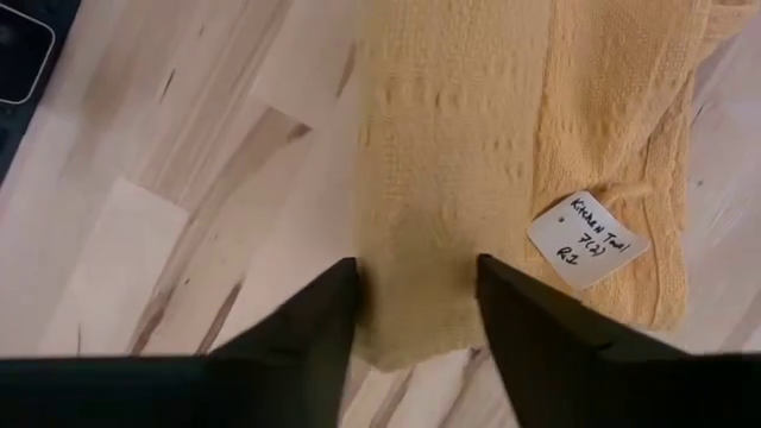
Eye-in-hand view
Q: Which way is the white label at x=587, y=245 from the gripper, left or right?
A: From what I can see, right.
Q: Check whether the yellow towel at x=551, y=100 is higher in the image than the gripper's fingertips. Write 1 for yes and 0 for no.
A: 1.
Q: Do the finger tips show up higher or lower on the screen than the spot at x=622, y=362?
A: In the picture, the finger tips appear higher than the spot at x=622, y=362.
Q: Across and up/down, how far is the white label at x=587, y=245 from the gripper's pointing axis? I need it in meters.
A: The gripper should go 0.091 meters right and 0.024 meters down.
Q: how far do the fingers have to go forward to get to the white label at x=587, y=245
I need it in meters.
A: 0.075 meters forward.
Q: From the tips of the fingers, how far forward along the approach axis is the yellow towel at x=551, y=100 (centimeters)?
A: The yellow towel at x=551, y=100: 9.4 centimeters.
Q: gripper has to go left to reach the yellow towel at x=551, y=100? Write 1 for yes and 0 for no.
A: 0
